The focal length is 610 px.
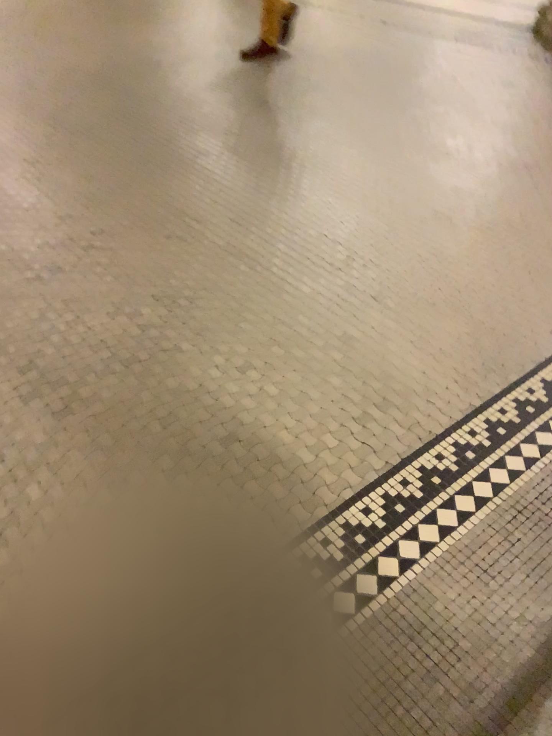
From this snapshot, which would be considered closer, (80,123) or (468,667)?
(468,667)

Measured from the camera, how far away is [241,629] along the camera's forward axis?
1.15 m

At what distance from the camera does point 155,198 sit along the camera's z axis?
2.62 m

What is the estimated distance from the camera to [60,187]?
271cm

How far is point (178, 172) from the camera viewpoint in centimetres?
284

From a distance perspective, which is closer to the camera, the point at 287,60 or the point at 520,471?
the point at 520,471

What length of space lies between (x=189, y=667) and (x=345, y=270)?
1.42 m

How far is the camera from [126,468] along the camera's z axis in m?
1.46

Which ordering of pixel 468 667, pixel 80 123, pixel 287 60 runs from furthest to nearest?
pixel 287 60 > pixel 80 123 > pixel 468 667

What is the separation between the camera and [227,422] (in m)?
1.57

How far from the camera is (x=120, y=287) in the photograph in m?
2.07

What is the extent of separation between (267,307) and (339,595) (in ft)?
3.29

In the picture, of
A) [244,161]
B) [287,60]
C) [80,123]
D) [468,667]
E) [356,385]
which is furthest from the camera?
[287,60]

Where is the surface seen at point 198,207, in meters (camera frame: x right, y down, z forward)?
(-0.32, -0.64, 2.56)

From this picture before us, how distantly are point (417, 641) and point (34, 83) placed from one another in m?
3.92

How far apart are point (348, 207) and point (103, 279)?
3.47ft

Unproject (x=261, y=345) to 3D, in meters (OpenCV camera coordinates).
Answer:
(-0.04, -0.05, 1.82)

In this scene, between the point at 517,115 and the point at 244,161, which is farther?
the point at 517,115

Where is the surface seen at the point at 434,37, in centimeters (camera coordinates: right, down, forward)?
(113, -229, 434)

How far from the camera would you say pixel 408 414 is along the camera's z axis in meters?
1.60

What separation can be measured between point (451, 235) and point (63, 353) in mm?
1494

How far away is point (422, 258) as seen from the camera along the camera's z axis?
221cm

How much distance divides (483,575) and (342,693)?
0.38 m
